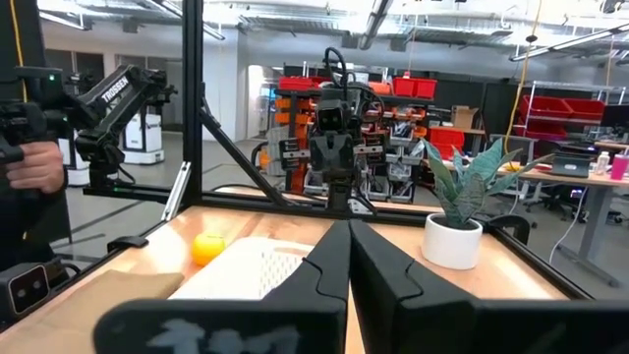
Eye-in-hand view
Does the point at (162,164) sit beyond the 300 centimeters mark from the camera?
yep
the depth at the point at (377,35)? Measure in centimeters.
473.1 centimeters
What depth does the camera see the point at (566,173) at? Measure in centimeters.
223.8 centimeters
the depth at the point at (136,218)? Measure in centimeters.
275.3 centimeters
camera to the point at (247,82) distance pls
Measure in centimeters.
503.6 centimeters
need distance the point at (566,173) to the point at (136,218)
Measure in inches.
134.4 inches
